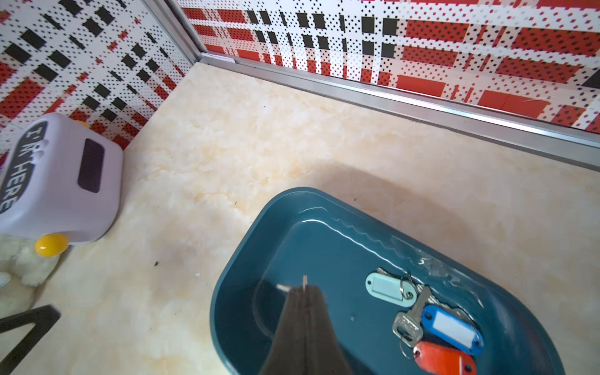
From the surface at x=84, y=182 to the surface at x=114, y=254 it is 11.7 centimeters.
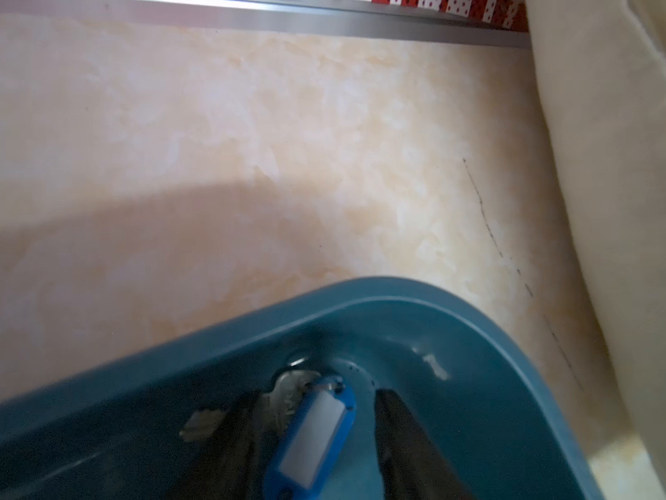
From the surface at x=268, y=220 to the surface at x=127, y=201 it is 6.2 centimeters.
